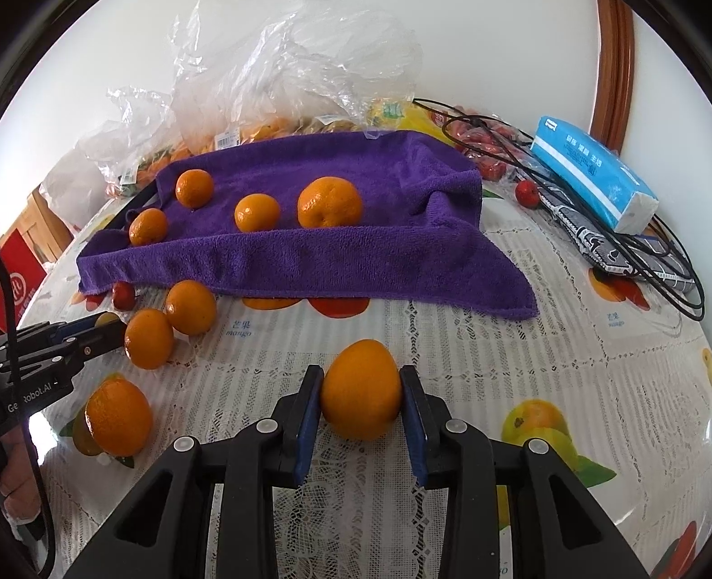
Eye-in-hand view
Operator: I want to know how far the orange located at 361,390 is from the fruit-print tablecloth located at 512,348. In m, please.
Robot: About 0.089 meters
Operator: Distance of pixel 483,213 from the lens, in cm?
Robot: About 21.6 centimeters
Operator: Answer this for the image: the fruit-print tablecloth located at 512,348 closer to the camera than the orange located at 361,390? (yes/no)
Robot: No
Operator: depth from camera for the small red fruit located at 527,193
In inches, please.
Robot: About 8.7 inches
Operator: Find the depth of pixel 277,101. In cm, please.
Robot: About 30.7 centimeters
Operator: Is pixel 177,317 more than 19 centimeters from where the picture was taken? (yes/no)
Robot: No
